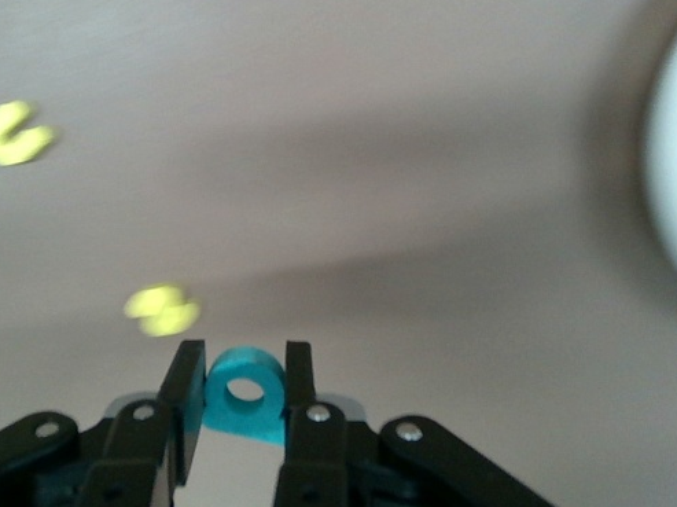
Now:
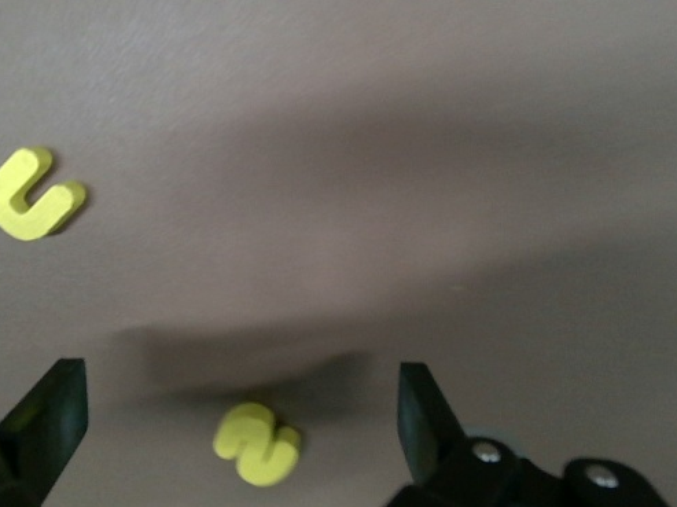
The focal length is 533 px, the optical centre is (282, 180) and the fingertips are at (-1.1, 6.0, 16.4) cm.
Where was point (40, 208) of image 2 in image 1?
[15, 144]
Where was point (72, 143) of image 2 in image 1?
[42, 102]
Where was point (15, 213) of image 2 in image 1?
out of view
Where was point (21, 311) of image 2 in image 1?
out of view
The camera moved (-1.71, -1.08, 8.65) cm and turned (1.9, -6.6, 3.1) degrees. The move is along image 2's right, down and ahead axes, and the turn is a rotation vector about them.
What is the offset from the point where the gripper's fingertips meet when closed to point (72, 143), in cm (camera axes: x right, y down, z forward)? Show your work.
In image 1: (42, 102)
Lens distortion: small
Without the rotation = (42, 102) rotated by (-1.9, 6.6, -3.1) degrees = (110, 134)
Parallax in x = 110 − 72 = 38 px
Pixels from centre = 110 − 282 = -172 px
Depth = (focal length × move right − pixels from centre × move ahead) / parallax = (533 × (-1.71) − (-172) × 8.65) / 38 = (-911.43 − (-1487.8)) / 38 = 576.37 / 38 = 15.2 cm
Right of the camera = (x − centre x) × depth / focal length = (72 − 282) × 15.2 / 533 = -6.0 cm
Down from the camera = (y − centre y) × depth / focal length = (143 − 180) × 15.2 / 533 = -1.1 cm
Offset = (right, down, depth) − fingertips = (-6.0, -1.1, 15.2) − (-1.1, 6.0, 16.4) = (-4.9, -7.1, -1.2) cm
Between the fingers? no
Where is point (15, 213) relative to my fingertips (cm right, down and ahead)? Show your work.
In image 1: out of view, so can't triangulate
Depth ≈ 15.6 cm
Right of the camera = (x − centre x) × depth / focal length = (15 − 282) × 15.6 / 533 = -7.8 cm
Down from the camera = (y − centre y) × depth / focal length = (213 − 180) × 15.6 / 533 = 1.0 cm
Offset = (right, down, depth) − fingertips = (-7.8, 1.0, 15.6) − (-1.1, 6.0, 16.4) = (-6.7, -5.0, -0.8) cm
Between the fingers? no
